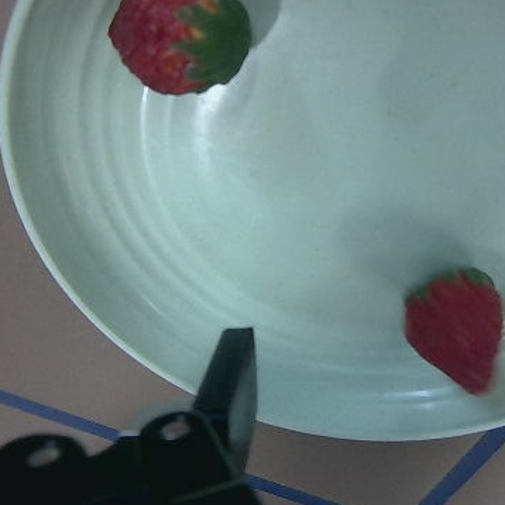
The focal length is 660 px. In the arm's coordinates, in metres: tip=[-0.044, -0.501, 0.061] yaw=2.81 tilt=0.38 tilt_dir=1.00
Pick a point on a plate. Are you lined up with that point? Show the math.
Plate: pixel (491, 79)
Spot straight below the gripper: (397, 220)
Gap right in the picture ≈ 0.024 m
Gap up in the picture ≈ 0.048 m
Picture right, in the arm's axes = (cos(yaw), sin(yaw)) = (cos(2.81), sin(2.81)) = (-0.946, 0.326)
Picture up, in the arm's axes = (-sin(yaw), cos(yaw)) = (-0.326, -0.946)
Move = gap right * picture right + gap up * picture up = 0.024 * (-0.946, 0.326) + 0.048 * (-0.326, -0.946) = (-0.038, -0.038) m
New position = tip + move = (-0.044, -0.501) + (-0.038, -0.038) = (-0.082, -0.539) m
Length of the move = sqrt((-0.038)^2 + (-0.038)^2) = 0.054 m
Lined up (within 0.02 m)? 0.054 >= 0.02, so no
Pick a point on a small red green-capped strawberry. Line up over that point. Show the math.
Small red green-capped strawberry: pixel (181, 33)
Spot straight below the gripper: (397, 220)
Gap right in the picture ≈ -0.051 m
Gap up in the picture ≈ 0.068 m
Picture right, in the arm's axes = (cos(yaw), sin(yaw)) = (cos(2.81), sin(2.81)) = (-0.946, 0.326)
Picture up, in the arm's axes = (-sin(yaw), cos(yaw)) = (-0.326, -0.946)
Move = gap right * picture right + gap up * picture up = -0.051 * (-0.946, 0.326) + 0.068 * (-0.326, -0.946) = (0.026, -0.081) m
New position = tip + move = (-0.044, -0.501) + (0.026, -0.081) = (-0.018, -0.582) m
Length of the move = sqrt(0.026^2 + (-0.081)^2) = 0.085 m
Lined up to begin with (within 0.02 m)? 0.085 >= 0.02, so no
